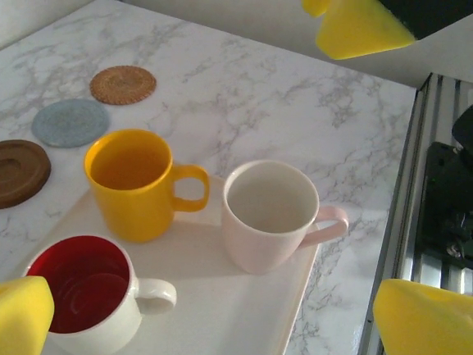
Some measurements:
How far across, left or right, is the yellow mug from the jaws? I need it in cm. Use signs: + is right.
-9.3
Quick one: in the hand's frame, is the white tray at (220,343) up or down from the tool line, and how far? I need it in cm. Count up as positive.
-19.0
find the forward offset of the yellow mug from the fingertips along the gripper's pointing direction
I need it in cm.
25.5
Is the white tray left or right of the gripper, and by how much? I need it in cm. Count right as positive.
+0.7
